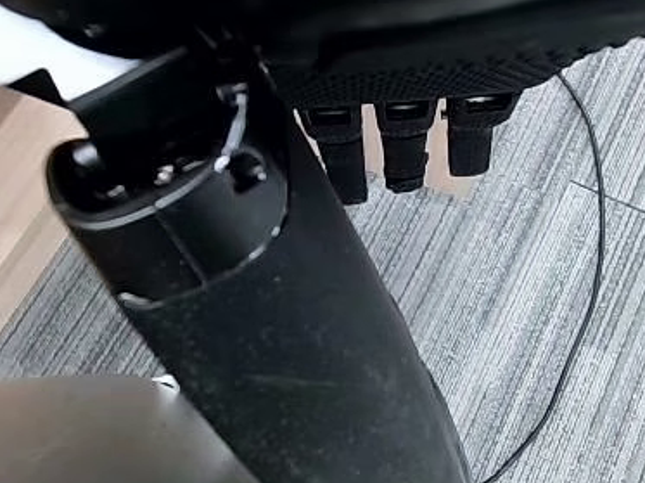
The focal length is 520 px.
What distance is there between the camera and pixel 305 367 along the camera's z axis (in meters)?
0.071

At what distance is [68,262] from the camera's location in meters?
0.653

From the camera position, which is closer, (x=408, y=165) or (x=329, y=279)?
(x=329, y=279)

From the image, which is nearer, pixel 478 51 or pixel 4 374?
pixel 478 51

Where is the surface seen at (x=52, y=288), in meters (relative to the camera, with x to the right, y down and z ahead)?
(-0.324, 0.056, 0.646)

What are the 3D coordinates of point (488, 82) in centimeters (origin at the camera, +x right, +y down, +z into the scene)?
(2.1, -2.0, 6.6)

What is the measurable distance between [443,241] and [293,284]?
0.602m

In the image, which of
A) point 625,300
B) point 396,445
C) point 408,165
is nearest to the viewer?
point 396,445

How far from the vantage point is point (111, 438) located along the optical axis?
12.1 centimetres

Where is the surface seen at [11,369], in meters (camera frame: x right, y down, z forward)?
(-0.362, 0.149, 0.628)

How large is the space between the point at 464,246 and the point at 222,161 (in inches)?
24.21

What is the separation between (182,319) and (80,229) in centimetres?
1.5

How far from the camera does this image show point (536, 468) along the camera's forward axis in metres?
0.564

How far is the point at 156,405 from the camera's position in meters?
0.139

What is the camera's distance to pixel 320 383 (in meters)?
0.074

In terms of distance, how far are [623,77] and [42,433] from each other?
2.517ft

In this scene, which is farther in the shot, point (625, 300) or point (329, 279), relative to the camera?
point (625, 300)

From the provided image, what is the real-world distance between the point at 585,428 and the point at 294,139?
2.045ft

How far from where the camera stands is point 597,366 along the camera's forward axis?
1.918 ft

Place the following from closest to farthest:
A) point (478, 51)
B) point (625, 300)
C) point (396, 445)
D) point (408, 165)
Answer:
point (478, 51) → point (396, 445) → point (408, 165) → point (625, 300)

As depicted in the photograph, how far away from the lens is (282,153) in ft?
0.201

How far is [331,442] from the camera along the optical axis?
8.0 cm

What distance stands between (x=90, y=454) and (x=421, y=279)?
55.0cm
